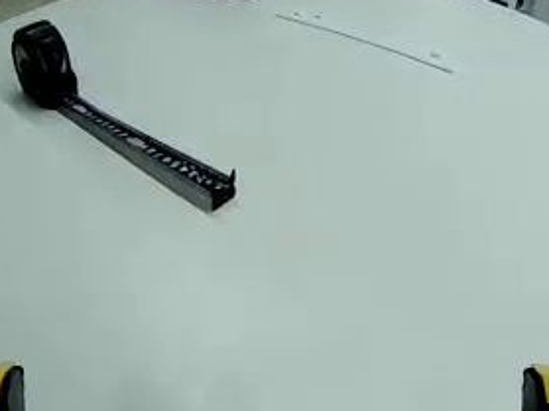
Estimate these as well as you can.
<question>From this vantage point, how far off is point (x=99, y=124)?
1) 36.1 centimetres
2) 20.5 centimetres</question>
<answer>1</answer>
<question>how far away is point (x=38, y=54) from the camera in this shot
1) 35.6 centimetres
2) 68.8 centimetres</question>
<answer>1</answer>
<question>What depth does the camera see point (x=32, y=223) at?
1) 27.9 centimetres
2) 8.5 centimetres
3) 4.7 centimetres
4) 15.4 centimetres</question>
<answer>1</answer>
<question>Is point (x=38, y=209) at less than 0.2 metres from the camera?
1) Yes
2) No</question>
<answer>2</answer>
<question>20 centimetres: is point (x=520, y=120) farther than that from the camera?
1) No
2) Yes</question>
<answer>2</answer>
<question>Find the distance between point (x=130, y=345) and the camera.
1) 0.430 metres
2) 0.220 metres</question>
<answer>2</answer>
